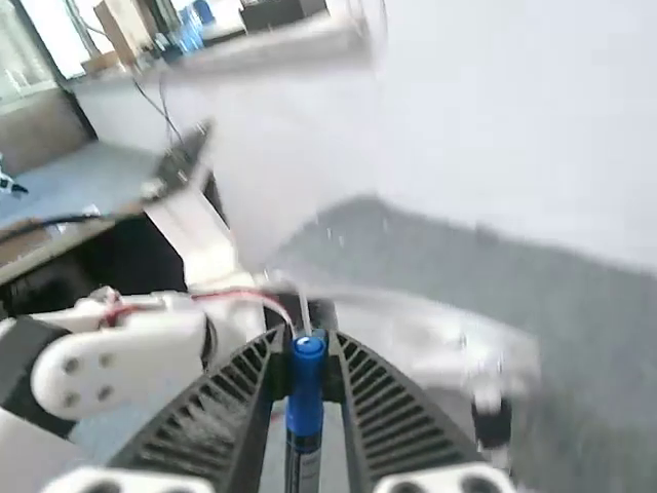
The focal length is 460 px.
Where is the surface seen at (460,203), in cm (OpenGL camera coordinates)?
(18.1, 6.4, -68.3)

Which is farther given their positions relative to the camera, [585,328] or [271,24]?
[271,24]

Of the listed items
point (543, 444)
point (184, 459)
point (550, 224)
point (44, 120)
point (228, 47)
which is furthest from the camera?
point (44, 120)

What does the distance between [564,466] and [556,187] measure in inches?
12.84

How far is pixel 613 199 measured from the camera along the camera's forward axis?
20.83 inches

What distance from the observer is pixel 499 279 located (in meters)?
0.591

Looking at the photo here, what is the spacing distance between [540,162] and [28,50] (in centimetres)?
195.9

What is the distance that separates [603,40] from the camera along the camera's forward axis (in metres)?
0.438

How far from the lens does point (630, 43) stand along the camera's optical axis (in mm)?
425

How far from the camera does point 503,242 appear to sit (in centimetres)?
64.0

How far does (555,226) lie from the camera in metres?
0.599

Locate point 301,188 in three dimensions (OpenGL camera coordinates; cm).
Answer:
(-7.9, 12.7, -99.4)

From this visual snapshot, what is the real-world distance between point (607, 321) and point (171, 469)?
51.3 centimetres

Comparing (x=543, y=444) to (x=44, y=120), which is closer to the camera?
(x=543, y=444)

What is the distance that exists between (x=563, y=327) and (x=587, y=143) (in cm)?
20.3

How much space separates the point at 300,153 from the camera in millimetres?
918

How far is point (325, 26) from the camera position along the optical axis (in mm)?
674
